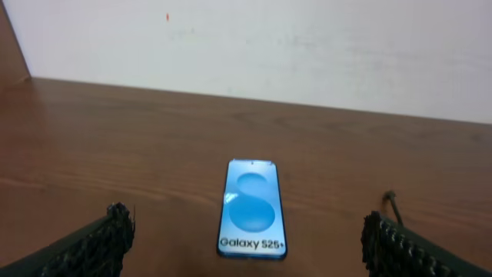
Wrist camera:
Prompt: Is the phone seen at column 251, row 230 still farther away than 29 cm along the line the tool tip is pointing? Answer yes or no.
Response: No.

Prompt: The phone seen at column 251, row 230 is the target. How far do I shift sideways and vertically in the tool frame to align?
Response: 0.5 cm right; 14.3 cm down.

